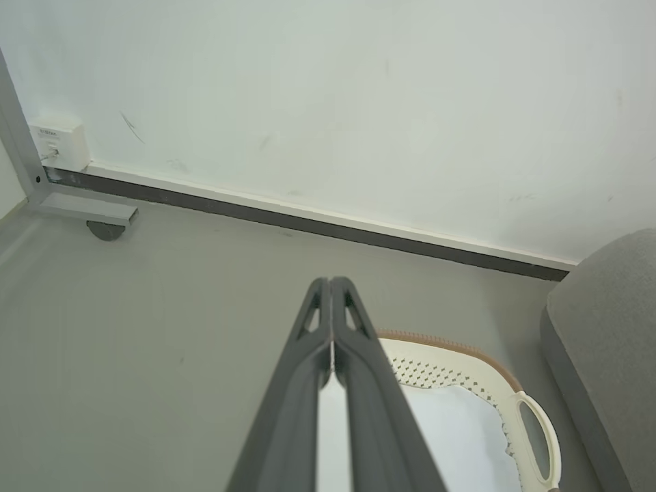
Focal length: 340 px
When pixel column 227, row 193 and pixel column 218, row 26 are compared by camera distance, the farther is pixel column 227, row 193.
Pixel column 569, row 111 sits 60.8cm from the camera.
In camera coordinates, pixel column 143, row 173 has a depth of 73.1cm.
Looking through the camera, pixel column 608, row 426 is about 45.6cm away.
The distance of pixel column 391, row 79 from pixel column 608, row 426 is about 63.9cm.
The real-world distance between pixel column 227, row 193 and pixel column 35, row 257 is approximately 38.0cm.
